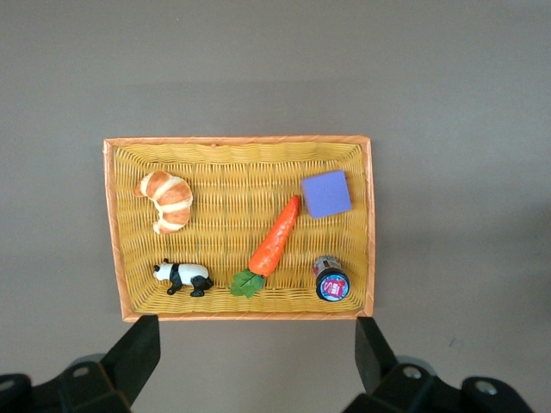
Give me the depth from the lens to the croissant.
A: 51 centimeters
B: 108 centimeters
A
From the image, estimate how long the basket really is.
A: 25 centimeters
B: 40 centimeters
B
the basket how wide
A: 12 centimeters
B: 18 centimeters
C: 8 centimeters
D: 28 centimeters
D
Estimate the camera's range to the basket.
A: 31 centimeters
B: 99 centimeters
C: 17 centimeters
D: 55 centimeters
D
